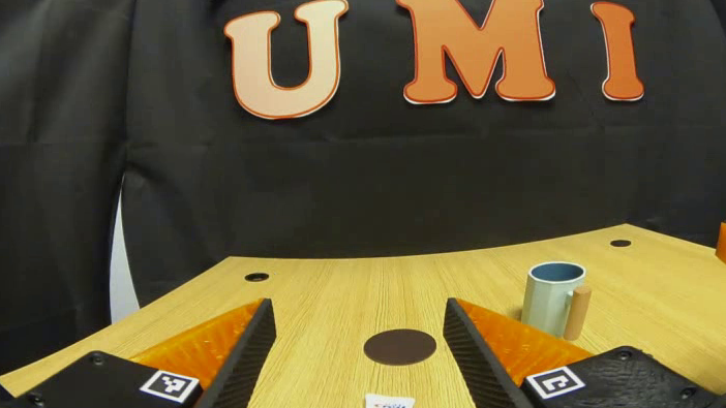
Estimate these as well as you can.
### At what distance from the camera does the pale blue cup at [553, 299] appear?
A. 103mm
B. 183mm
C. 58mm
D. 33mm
B

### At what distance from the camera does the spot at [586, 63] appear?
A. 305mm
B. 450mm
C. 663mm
A

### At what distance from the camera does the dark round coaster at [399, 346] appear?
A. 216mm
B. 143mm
A

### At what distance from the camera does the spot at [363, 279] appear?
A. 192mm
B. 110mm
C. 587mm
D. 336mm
D

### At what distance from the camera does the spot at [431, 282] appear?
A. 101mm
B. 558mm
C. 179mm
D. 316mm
D

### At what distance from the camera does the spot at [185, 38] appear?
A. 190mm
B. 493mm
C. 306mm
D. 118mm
C

